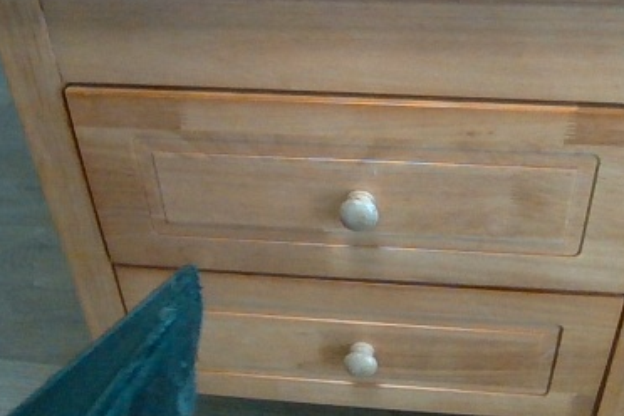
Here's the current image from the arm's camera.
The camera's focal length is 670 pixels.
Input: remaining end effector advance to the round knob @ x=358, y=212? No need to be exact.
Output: about 26 centimeters
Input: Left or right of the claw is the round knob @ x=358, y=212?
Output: left
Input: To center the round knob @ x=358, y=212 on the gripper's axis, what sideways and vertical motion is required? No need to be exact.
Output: left 1 centimeter; down 18 centimeters
